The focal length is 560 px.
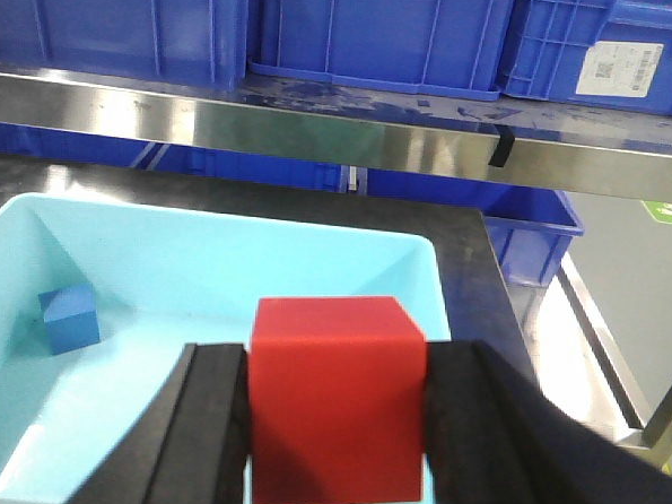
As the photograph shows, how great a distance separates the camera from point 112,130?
62.4 cm

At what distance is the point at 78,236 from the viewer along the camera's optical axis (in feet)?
1.42

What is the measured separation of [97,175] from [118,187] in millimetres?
37

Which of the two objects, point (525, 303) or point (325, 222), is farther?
point (525, 303)

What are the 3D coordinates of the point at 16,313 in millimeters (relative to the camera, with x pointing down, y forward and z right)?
(45, 416, -236)

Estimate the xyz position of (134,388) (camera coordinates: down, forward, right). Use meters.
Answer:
(0.097, 0.405, -0.144)

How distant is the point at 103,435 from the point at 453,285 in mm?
329

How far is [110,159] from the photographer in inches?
55.60

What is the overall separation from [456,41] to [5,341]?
24.28 inches

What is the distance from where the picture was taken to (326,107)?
625 mm

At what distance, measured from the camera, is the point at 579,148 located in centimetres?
61.4

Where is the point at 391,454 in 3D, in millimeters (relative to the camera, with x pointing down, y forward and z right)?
(39, 109, 11)

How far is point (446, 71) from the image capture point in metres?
0.75

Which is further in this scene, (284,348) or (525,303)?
(525,303)

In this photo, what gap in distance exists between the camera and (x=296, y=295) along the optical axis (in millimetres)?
457

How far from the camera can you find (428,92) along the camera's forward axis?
2.466 feet

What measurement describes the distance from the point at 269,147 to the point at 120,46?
215 mm

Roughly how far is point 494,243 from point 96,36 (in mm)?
848

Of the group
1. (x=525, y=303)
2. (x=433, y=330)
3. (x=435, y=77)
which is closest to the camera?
(x=433, y=330)

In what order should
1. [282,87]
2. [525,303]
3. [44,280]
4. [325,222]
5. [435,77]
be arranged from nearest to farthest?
[44,280] < [325,222] < [282,87] < [435,77] < [525,303]

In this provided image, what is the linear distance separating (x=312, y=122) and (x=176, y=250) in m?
0.24

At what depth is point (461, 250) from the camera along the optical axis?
59.6cm

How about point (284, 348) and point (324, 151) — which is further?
point (324, 151)
